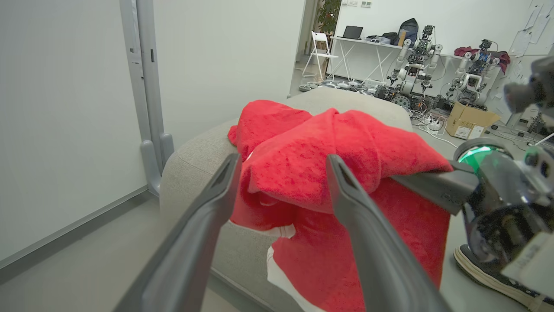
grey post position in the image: (147, 86)
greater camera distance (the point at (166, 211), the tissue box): Not in view.
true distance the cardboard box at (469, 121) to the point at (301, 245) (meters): 2.30
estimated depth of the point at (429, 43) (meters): 2.29
